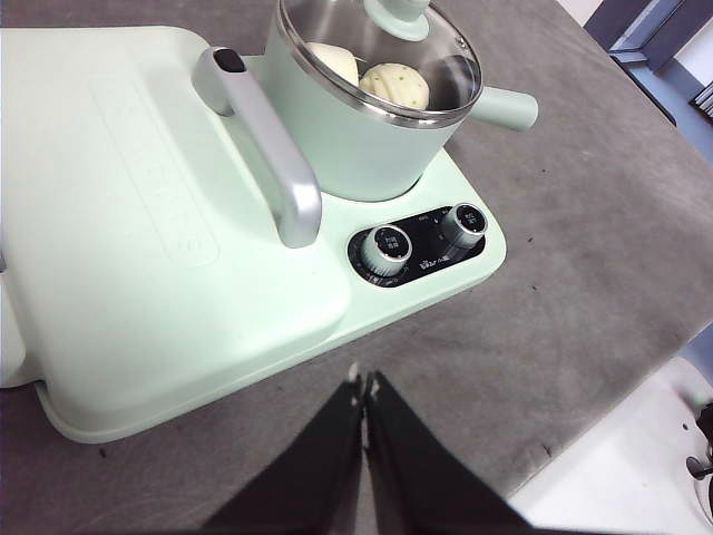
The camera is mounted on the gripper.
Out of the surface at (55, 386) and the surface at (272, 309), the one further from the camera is the surface at (272, 309).
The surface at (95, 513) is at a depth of 27.2 centimetres.
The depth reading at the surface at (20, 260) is 24.4 centimetres.
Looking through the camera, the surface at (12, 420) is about 27.9 centimetres away.
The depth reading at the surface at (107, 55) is 32.8 centimetres.
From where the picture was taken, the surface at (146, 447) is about 29.8 centimetres away.
